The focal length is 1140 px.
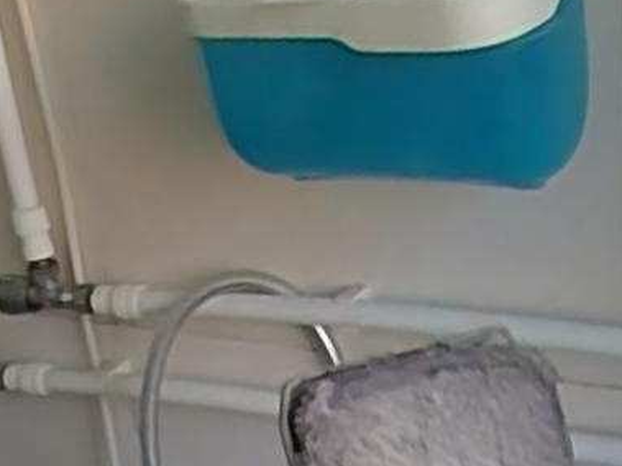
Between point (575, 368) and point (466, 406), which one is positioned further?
point (575, 368)

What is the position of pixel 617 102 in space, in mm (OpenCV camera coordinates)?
(195, -83, 708)

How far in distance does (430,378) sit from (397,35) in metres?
0.280

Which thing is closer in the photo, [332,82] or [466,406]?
[466,406]

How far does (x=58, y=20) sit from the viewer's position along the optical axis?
3.117 ft

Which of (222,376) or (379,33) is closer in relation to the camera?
(379,33)

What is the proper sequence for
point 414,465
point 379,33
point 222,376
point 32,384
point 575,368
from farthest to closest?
point 32,384
point 222,376
point 575,368
point 379,33
point 414,465

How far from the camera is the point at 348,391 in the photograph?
1.038ft

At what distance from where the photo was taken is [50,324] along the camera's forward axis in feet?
3.423

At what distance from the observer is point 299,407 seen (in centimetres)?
30.7

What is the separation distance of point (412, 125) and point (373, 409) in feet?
1.099

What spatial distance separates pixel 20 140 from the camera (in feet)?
3.523

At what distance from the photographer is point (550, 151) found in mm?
644

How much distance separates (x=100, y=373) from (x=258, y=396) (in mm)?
156

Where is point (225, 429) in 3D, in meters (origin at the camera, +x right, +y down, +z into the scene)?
(-0.069, 0.160, 0.941)

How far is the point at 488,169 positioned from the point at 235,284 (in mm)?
291

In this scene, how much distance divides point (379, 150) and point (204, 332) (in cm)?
30.0

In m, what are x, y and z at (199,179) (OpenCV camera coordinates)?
(-0.096, -0.046, 0.990)

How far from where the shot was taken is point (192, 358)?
923 mm

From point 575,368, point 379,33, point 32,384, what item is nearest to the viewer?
point 379,33

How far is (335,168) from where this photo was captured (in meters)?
0.699

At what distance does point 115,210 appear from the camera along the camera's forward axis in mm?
1058

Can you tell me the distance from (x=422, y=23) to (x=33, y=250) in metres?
0.485
